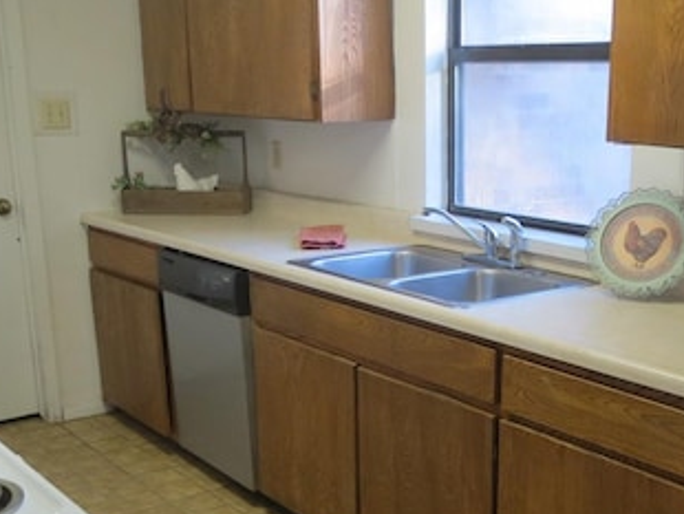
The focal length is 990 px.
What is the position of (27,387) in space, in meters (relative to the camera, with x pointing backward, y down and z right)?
(-4.27, 0.55, -1.30)

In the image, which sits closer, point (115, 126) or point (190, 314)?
point (190, 314)

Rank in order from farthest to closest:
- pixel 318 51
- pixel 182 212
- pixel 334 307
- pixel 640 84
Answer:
pixel 182 212
pixel 318 51
pixel 334 307
pixel 640 84

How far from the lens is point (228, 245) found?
11.1ft

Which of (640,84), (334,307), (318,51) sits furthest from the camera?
(318,51)

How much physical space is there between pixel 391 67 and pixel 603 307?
137 cm

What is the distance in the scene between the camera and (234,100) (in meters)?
3.79

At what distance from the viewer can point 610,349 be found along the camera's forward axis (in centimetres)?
200

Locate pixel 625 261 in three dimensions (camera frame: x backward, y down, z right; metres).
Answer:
(-2.47, 0.01, 0.72)

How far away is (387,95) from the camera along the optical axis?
11.2 feet

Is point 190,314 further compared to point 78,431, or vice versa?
point 78,431

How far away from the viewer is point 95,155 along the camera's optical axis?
4.26 metres

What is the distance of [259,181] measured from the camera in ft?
14.0

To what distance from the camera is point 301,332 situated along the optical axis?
9.67ft

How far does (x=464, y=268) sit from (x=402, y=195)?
56 cm

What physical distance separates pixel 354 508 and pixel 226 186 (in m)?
1.81

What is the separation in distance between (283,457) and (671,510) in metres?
1.52

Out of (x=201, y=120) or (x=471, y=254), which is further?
(x=201, y=120)

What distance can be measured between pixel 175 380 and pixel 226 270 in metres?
0.64

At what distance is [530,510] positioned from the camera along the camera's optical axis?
7.21 feet

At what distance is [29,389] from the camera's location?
4.28 m

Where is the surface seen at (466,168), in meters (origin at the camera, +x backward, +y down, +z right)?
(-3.34, -0.29, 0.42)

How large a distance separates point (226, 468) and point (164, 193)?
49.9 inches
